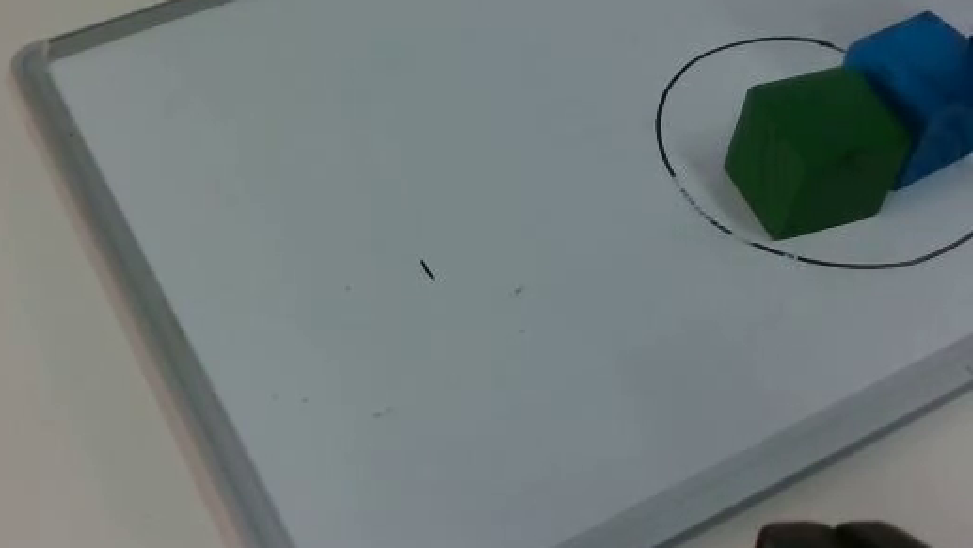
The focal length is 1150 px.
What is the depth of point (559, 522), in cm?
42.6
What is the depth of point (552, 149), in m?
0.556
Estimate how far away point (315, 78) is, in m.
0.597
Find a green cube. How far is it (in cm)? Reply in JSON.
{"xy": [815, 157], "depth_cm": 47.9}
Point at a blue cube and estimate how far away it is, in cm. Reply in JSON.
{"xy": [917, 63], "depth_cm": 50.7}
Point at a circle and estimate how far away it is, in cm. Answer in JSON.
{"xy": [921, 226], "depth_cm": 51.4}
